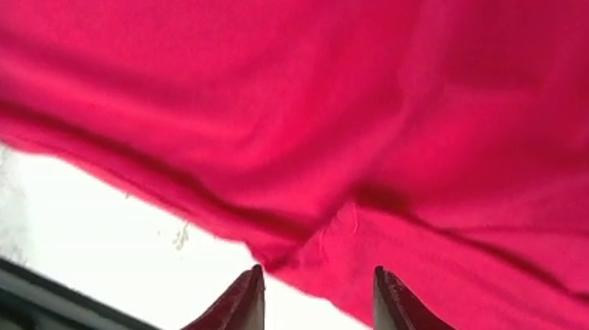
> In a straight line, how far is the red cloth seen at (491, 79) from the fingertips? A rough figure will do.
10 centimetres
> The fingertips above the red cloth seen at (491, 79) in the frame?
no
